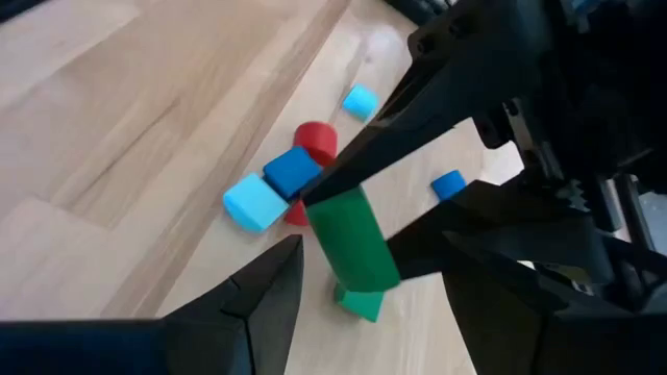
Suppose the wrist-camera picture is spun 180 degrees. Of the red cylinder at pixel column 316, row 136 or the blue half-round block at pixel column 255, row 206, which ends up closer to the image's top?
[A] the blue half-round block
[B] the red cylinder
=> A
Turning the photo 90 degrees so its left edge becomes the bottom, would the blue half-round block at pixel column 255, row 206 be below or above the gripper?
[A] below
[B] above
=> A
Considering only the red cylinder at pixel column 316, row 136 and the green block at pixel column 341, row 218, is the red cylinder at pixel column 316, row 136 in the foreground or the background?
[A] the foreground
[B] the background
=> B
